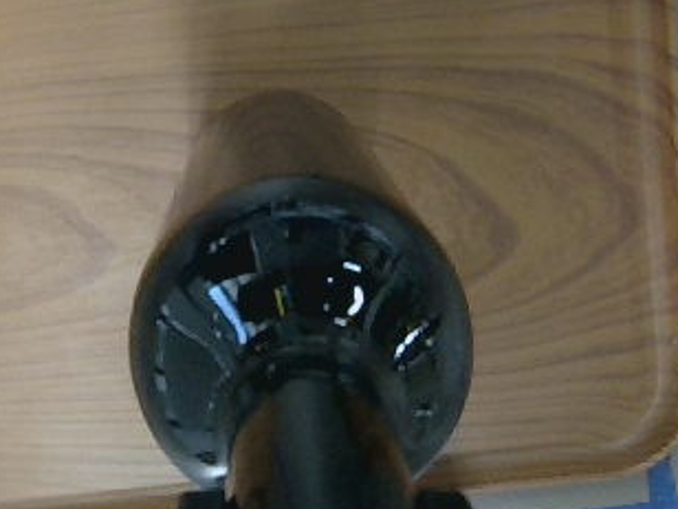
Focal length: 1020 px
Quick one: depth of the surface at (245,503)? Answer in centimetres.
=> Estimated at 15.0 cm.
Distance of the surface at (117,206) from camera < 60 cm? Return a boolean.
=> true
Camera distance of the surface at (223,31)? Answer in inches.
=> Depth: 14.1 in.
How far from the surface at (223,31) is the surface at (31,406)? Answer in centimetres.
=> They're about 16.0 cm apart.
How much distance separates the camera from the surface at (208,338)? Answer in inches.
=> Roughly 7.7 in from the viewpoint.
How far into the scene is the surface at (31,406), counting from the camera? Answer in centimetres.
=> 38.5 cm or so.
